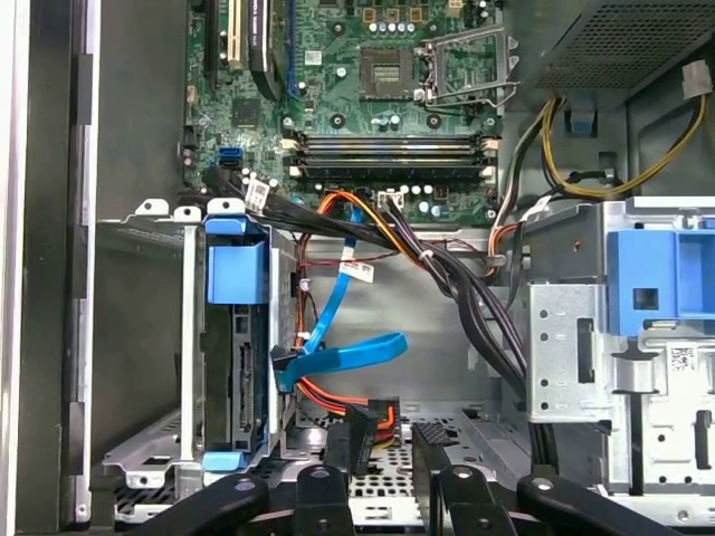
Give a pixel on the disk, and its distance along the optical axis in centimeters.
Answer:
(247,370), 20.4 centimeters

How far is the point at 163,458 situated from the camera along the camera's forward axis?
8.39 inches

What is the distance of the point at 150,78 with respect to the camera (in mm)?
280

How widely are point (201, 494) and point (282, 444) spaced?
0.119 metres

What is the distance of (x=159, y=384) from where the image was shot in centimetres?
30.0

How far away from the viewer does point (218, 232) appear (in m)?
0.196

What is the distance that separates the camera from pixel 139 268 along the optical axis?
28.0cm

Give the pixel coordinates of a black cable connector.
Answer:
(368,429)

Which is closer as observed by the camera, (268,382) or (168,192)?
(268,382)

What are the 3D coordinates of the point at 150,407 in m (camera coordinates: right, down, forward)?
(-0.132, 0.086, 0.284)

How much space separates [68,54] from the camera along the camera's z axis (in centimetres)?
18.7

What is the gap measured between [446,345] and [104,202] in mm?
257

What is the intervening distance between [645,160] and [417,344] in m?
0.223

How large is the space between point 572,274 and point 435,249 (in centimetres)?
9.0

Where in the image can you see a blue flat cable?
[336, 357]

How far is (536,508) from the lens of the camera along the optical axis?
10.5cm

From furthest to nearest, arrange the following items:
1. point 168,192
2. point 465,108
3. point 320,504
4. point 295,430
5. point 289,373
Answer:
point 465,108, point 168,192, point 295,430, point 289,373, point 320,504

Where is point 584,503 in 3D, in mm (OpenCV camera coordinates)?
(53, 53, 100)

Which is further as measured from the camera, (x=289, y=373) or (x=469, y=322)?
(x=469, y=322)

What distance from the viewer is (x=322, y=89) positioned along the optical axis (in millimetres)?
346
